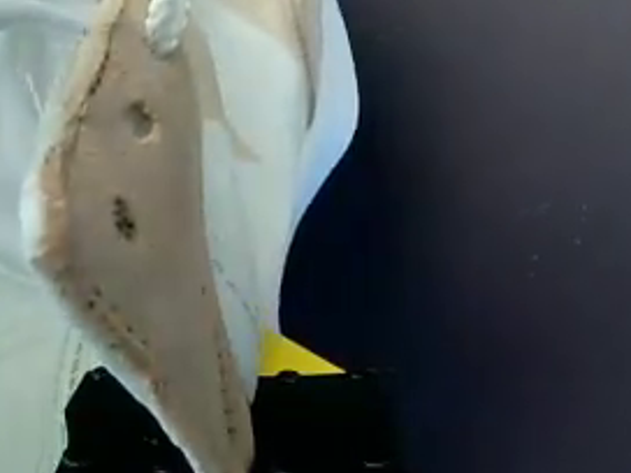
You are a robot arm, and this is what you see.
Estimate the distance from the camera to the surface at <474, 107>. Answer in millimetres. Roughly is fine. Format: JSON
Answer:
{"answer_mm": 179}
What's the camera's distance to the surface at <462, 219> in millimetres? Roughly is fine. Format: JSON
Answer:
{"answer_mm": 178}
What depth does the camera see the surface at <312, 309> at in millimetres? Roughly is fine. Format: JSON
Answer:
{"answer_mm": 193}
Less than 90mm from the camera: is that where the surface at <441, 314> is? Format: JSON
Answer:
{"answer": false}
